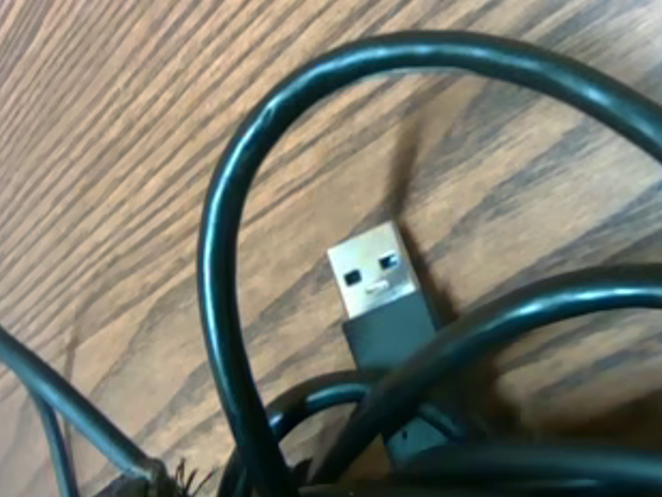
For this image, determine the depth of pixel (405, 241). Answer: 4.3 inches
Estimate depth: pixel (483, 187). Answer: 3.9 inches
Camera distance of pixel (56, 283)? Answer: 7.7 inches
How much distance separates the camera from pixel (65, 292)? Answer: 7.6 inches
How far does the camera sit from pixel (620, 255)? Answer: 3.4 inches
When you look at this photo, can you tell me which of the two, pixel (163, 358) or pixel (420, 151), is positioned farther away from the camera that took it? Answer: pixel (163, 358)
